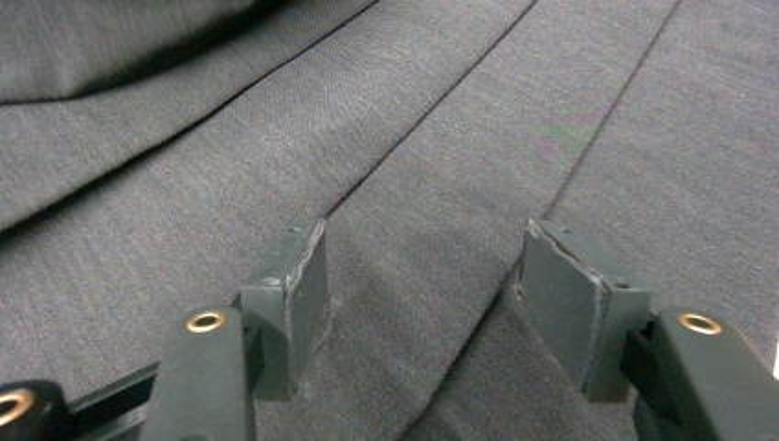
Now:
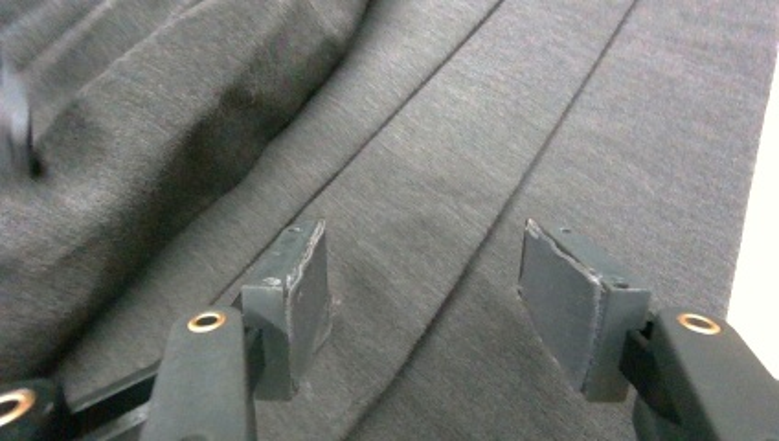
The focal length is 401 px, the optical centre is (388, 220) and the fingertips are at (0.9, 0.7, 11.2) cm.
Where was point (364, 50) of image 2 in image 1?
[392, 48]
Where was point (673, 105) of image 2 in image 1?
[715, 120]
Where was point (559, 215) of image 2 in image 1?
[596, 233]
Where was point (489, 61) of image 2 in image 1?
[521, 66]
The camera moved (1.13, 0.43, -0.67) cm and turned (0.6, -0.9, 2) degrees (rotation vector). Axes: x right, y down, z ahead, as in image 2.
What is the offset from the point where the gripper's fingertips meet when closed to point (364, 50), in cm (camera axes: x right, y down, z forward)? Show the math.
Match in image 1: (392, 48)
Lens distortion: small
Corrected for the turn = (392, 48) rotated by (-0.6, 0.9, -2) degrees = (392, 53)
Parallax in x = 392 - 364 = 28 px
Pixels from centre = 392 - 388 = 4 px
Depth = (focal length * move right - pixels from centre * move ahead) / parallax = (401 * 1.13 - 4 * (-0.67)) / 28 = (453.13 - (-2.68)) / 28 = 455.81 / 28 = 16.3 cm
Right of the camera = (x - centre x) * depth / focal length = (364 - 388) * 16.3 / 401 = -1.0 cm
Down from the camera = (y - centre y) * depth / focal length = (50 - 220) * 16.3 / 401 = -6.9 cm
From the fingertips = (right, down, depth) - fingertips = (-1.0, -6.9, 16.3) - (0.9, 0.7, 11.2) = (-1.9, -7.6, 5.1) cm
Would closing now pinch that exact spot? no
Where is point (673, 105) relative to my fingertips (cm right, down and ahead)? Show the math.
Match in image 1: (715, 120)
Lens distortion: small
Corrected for the turn = (715, 120) rotated by (-0.6, 0.9, -2) degrees = (721, 112)
Parallax in x = 721 - 673 = 48 px
Pixels from centre = 721 - 388 = 333 px
Depth = (focal length * move right - pixels from centre * move ahead) / parallax = (401 * 1.13 - 333 * (-0.67)) / 48 = (453.13 - (-223.11)) / 48 = 676.24 / 48 = 14.1 cm
Right of the camera = (x - centre x) * depth / focal length = (673 - 388) * 14.1 / 401 = 10.0 cm
Down from the camera = (y - centre y) * depth / focal length = (105 - 220) * 14.1 / 401 = -4.0 cm
From the fingertips = (right, down, depth) - fingertips = (10.0, -4.0, 14.1) - (0.9, 0.7, 11.2) = (9.1, -4.7, 2.9) cm
Would closing now pinch that exact spot? no
